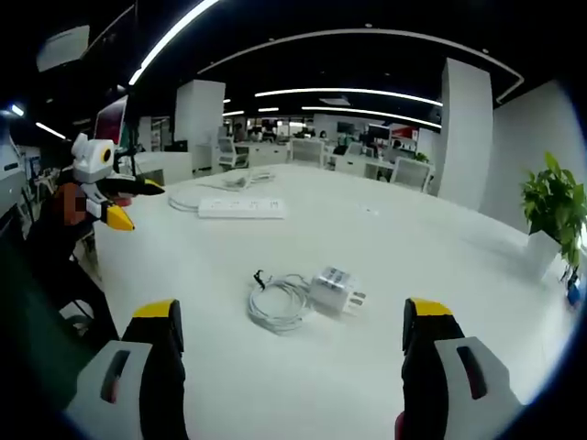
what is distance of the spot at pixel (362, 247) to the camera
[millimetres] 373 millimetres
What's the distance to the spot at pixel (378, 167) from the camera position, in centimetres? 233.9 centimetres
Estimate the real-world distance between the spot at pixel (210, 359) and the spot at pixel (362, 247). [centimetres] 33.2 centimetres
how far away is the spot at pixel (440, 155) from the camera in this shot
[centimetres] 230.9 centimetres
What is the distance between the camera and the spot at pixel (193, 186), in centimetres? 65.5 centimetres
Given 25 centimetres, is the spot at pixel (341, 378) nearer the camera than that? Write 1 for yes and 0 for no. 1
